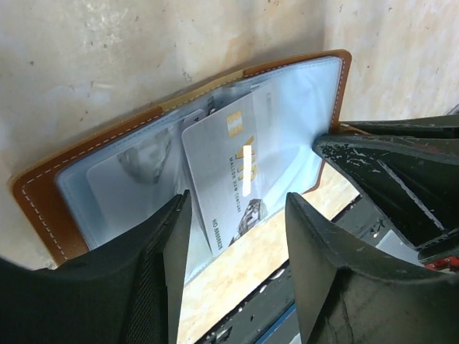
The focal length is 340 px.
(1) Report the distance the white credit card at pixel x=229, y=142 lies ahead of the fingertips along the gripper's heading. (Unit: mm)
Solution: 24 mm.
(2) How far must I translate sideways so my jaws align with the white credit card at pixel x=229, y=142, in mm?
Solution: 3 mm left.
